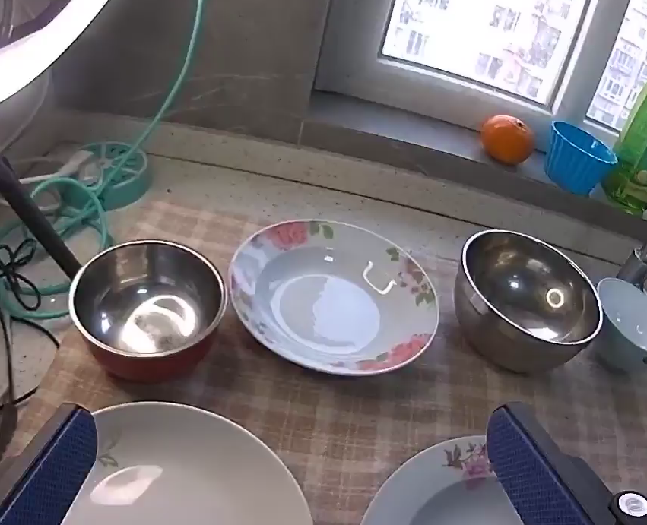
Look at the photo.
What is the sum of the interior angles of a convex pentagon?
The interior angles of a convex pentagon sum to 540 degrees.
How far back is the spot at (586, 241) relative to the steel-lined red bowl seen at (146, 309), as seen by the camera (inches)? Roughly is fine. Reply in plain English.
Something like 12 inches.
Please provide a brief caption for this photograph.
Assorted dishes on a counter beside a window
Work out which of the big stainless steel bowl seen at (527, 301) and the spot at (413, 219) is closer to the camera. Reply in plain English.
Should be the big stainless steel bowl seen at (527, 301).
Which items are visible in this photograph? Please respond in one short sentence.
The photograph shows plates, bowls, a metal-lined pan, a checked cloth, an orange fruit, a blue cup, a green bottle, a green cord and gripper jaws.
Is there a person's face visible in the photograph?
No, there is not.
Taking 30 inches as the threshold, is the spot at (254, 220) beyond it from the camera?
No.
